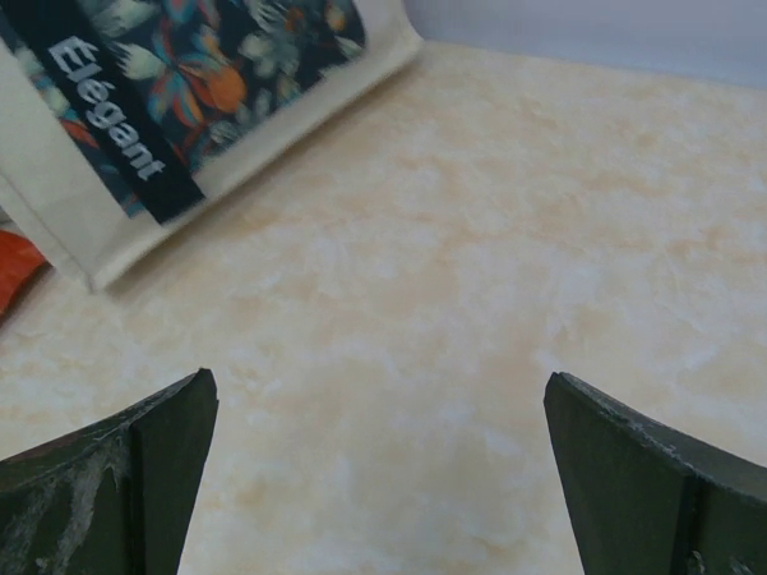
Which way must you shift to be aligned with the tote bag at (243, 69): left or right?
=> left
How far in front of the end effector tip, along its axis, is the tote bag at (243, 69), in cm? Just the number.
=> 29.4
